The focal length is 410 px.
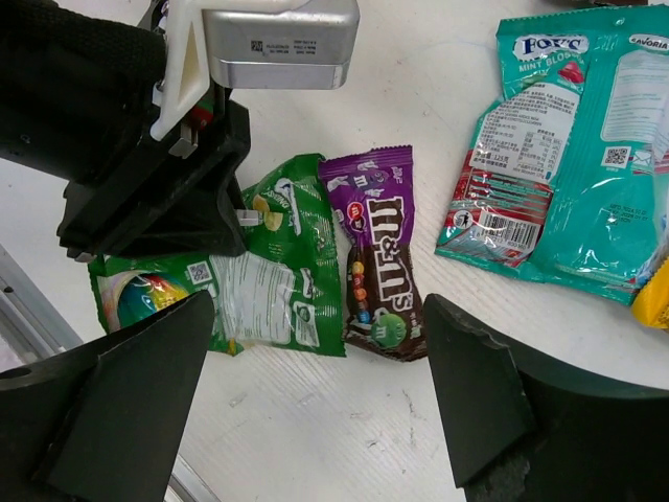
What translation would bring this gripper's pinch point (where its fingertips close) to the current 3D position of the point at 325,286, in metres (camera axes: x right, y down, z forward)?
(0.001, 0.001, 0.103)

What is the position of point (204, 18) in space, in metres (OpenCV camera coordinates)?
(-0.037, -0.068, 0.115)

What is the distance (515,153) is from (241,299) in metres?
0.184

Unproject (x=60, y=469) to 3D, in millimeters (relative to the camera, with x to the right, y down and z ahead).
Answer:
(-46, 36, 68)

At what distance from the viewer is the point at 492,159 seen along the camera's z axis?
0.247 meters

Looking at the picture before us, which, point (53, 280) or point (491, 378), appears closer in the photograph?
point (491, 378)

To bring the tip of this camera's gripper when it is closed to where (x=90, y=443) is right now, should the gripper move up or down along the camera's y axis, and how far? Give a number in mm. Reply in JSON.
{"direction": "down", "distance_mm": 18}

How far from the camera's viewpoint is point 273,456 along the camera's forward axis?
0.898ft

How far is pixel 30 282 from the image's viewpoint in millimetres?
304

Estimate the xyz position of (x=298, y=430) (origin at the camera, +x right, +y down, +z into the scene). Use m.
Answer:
(-0.024, 0.115, 0.272)

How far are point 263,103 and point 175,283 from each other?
13.8cm

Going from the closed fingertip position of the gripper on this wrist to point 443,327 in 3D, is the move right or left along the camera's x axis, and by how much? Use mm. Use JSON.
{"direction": "right", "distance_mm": 39}

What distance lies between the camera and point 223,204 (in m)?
0.195

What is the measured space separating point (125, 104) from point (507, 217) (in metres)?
0.207

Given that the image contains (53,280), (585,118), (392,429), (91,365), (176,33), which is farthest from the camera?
(53,280)

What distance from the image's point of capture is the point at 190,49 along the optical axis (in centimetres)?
12.8

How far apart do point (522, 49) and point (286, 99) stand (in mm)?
154

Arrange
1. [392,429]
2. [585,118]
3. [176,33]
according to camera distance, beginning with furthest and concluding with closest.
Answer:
[392,429] → [585,118] → [176,33]

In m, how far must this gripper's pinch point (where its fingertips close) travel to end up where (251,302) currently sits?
0.102

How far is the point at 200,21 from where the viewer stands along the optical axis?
0.116 meters

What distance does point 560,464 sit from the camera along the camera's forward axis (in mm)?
62

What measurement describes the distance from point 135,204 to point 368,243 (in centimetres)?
12.9

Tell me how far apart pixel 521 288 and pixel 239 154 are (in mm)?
194

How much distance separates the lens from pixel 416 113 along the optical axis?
27.1 cm

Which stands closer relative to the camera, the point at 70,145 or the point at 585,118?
the point at 70,145

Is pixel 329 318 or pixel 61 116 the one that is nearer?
pixel 61 116

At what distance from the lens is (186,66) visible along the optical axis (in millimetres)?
128
